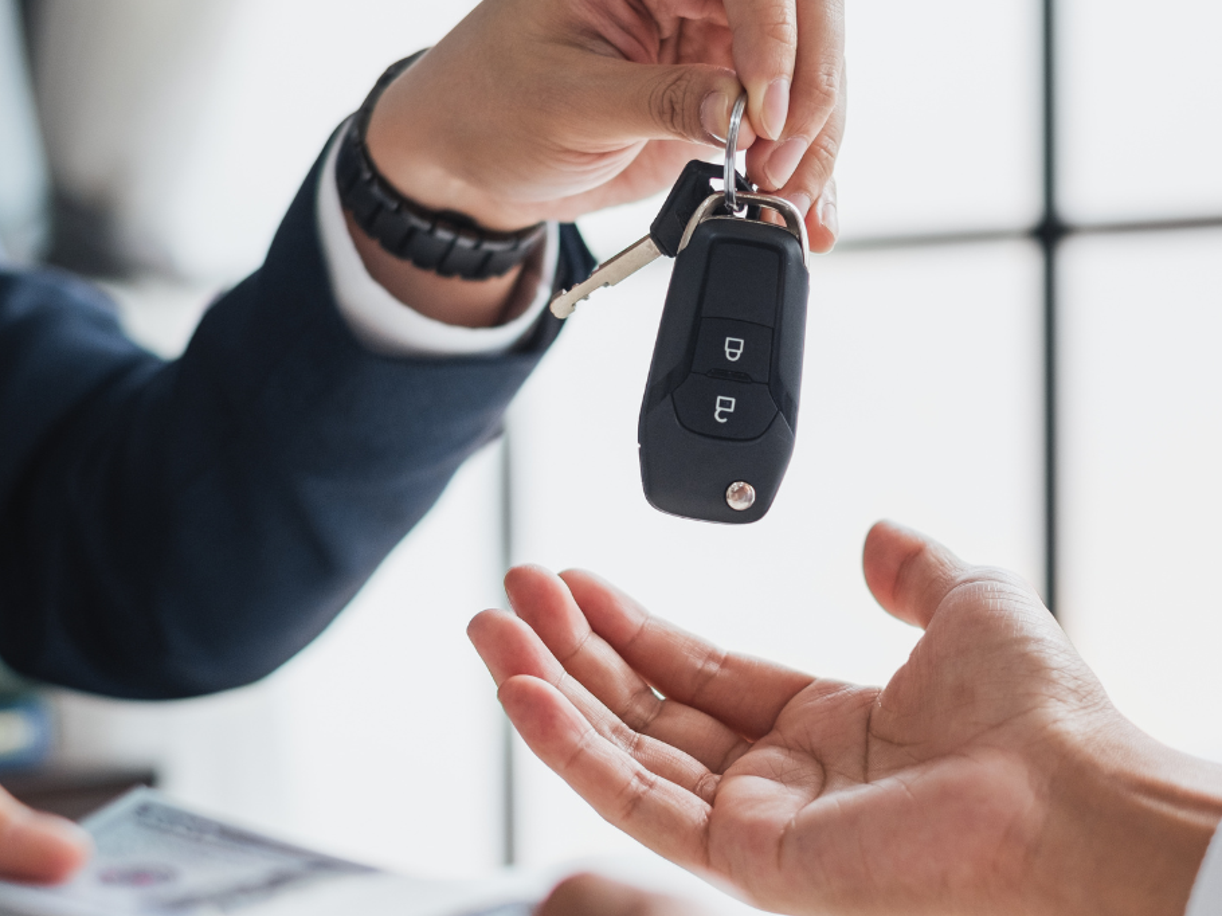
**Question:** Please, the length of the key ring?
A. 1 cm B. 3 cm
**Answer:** B

